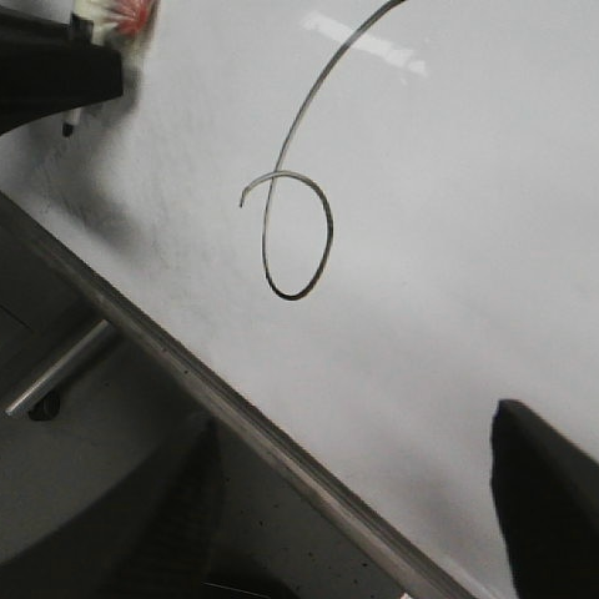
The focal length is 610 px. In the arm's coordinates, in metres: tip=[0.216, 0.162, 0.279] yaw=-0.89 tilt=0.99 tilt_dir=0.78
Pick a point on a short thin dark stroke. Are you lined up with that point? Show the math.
Short thin dark stroke: at (277, 174)
Where the gripper would land if lowered straight down: (421, 593)
Gap right in the image: about -0.040 m
Gap up in the image: about 0.148 m
Image right, in the arm's axes = (cos(yaw), sin(yaw)) = (cos(-0.89), sin(-0.89)) = (0.629, -0.777)
Image up, in the arm's axes = (-sin(yaw), cos(yaw)) = (0.777, 0.629)
Move = gap right * image right + gap up * image up = -0.040 * (0.629, -0.777) + 0.148 * (0.777, 0.629) = (0.090, 0.124) m
New position = tip + move = (0.216, 0.162) + (0.090, 0.124) = (0.306, 0.286) m
Length of the move = sqrt(0.090^2 + 0.124^2) = 0.153 m
Lined up (within 0.02 m)? 0.153 >= 0.02, so no
